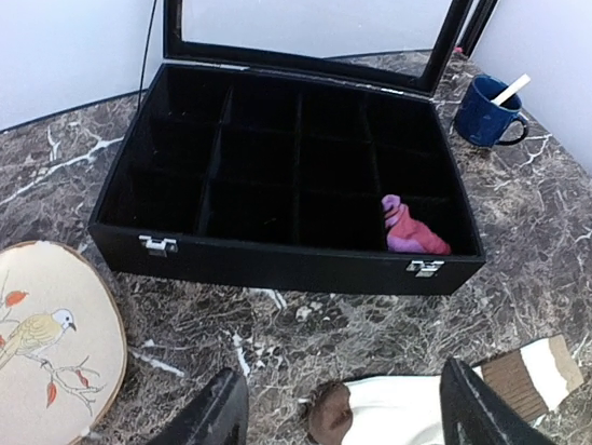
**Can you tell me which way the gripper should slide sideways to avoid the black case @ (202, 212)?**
right

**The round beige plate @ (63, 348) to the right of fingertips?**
no

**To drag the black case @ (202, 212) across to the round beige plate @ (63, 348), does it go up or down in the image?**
down

